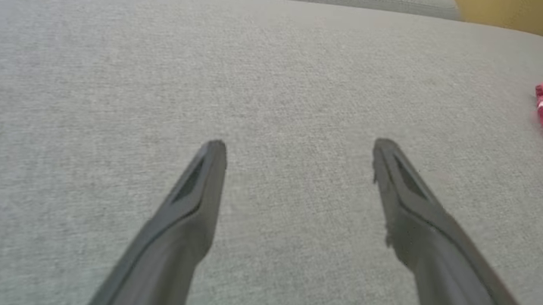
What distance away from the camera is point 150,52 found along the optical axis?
0.770ft

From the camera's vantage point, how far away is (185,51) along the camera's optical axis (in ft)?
0.800

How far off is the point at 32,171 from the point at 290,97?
5.37 inches

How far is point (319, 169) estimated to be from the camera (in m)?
0.191

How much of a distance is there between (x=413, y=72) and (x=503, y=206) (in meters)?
0.128

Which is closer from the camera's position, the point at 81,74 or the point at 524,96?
the point at 81,74

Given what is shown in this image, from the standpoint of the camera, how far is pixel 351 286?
154mm

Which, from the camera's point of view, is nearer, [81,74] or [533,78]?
[81,74]

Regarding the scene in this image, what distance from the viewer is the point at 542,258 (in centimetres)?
18.4

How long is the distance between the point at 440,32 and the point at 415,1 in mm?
250

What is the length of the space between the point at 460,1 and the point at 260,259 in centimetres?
75.6

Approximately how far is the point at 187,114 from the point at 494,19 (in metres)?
0.687

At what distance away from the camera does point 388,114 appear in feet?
0.770

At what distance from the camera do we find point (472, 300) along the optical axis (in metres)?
0.061

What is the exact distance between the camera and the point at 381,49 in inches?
12.09

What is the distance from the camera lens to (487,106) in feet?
0.894

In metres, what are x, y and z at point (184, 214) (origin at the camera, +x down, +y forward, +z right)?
(0.013, 0.080, -0.018)

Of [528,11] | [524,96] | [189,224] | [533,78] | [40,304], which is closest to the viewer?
[189,224]

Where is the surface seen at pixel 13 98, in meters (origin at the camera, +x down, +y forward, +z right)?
(-0.027, 0.185, -0.126)

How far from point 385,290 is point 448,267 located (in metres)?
0.096

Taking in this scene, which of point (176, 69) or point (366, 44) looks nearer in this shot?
point (176, 69)

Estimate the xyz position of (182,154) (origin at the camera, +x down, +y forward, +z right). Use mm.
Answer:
(0, 181, -42)

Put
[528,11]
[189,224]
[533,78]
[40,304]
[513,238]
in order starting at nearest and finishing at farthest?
1. [189,224]
2. [40,304]
3. [513,238]
4. [533,78]
5. [528,11]
